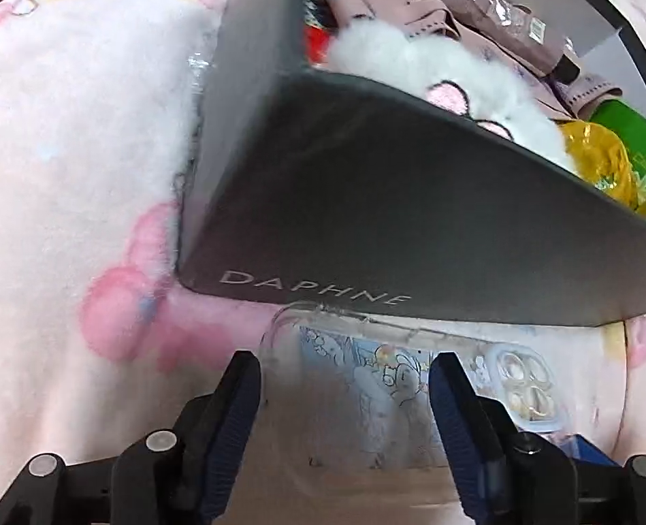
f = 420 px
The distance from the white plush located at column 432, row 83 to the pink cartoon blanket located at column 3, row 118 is 0.158 m.
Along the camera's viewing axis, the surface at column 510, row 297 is 0.161 m out.
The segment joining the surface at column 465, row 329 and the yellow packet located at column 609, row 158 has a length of 0.110 m.
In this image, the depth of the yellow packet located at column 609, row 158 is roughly 0.160 m.
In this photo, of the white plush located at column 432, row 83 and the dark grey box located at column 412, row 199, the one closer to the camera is the dark grey box.
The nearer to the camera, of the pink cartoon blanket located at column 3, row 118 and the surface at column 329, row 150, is the surface at column 329, row 150.
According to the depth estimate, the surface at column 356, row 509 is 0.138 m from the camera.
